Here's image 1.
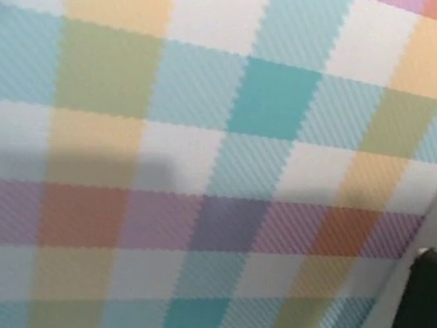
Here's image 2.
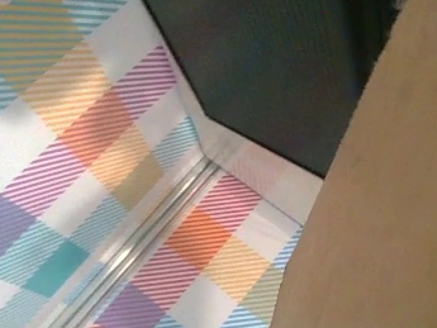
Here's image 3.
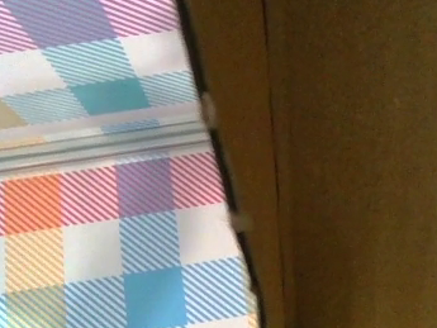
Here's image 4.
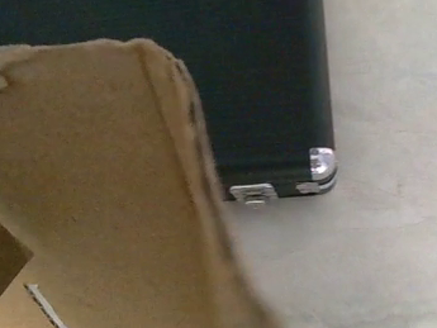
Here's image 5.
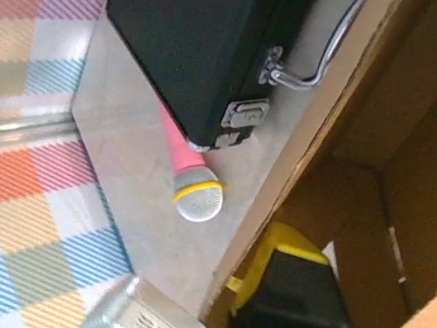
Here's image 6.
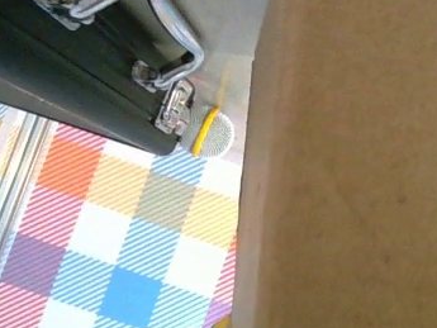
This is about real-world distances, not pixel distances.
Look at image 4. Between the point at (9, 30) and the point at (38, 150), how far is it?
0.321 metres
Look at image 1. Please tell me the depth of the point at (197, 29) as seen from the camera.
0.480 metres
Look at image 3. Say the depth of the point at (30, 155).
0.807 metres
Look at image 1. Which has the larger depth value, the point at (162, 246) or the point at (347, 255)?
the point at (347, 255)
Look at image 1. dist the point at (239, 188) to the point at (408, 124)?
0.227 metres
